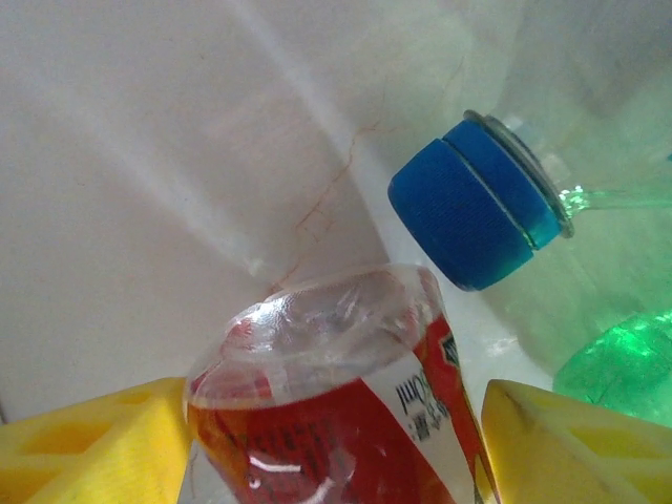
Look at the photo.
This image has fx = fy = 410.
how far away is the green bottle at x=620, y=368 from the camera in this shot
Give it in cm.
I'd say 11.0 centimeters.

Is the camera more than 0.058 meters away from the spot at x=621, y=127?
Yes

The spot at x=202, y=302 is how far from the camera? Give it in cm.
Approximately 12.8 centimeters.

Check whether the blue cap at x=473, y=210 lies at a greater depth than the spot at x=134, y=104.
No

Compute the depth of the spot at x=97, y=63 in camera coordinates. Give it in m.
I'd estimate 0.113 meters.

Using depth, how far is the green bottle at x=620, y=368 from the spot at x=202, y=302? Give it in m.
0.120 meters or so.

